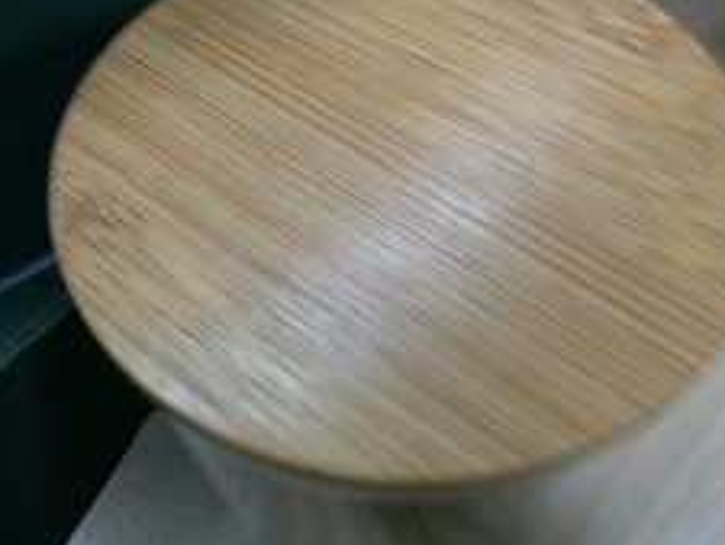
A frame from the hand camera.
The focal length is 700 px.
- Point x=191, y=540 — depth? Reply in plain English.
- Looking through the camera, point x=191, y=540 is about 134 mm away.
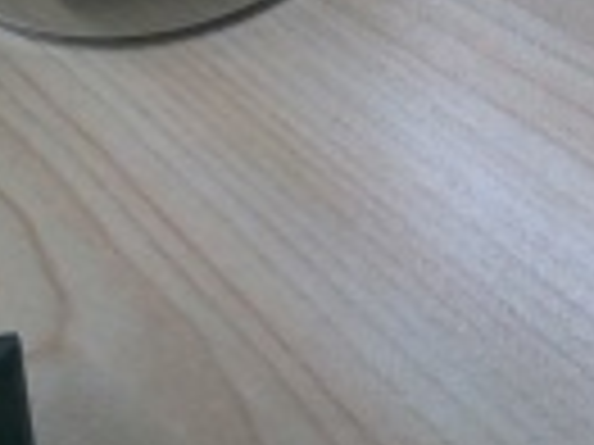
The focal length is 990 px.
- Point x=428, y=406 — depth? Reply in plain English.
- Looking through the camera, point x=428, y=406 is about 93 mm away.
